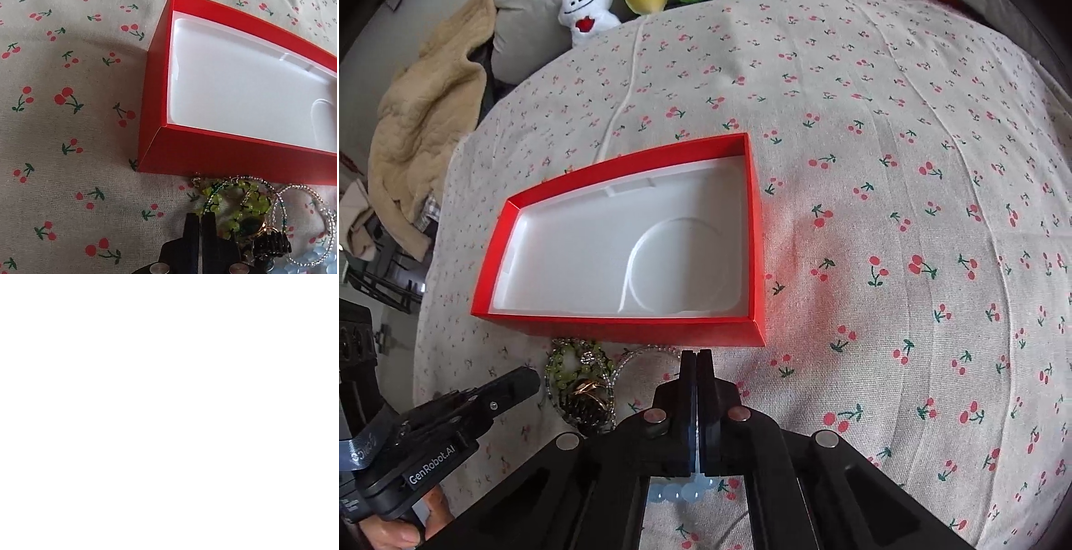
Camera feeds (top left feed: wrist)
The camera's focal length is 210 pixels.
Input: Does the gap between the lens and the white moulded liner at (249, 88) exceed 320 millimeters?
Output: no
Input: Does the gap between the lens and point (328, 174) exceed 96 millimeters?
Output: yes
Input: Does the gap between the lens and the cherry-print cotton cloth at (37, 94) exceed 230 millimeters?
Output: no
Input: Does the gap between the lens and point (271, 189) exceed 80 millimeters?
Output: yes
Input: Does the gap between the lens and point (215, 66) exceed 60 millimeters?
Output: yes
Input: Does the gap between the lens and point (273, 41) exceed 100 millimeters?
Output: yes
